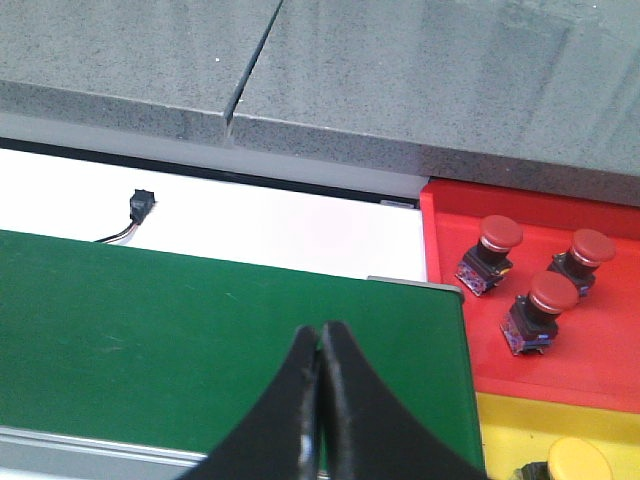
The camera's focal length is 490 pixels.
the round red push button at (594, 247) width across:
3.6 cm
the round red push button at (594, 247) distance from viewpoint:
43.4 cm
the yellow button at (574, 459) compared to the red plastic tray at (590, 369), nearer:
the yellow button
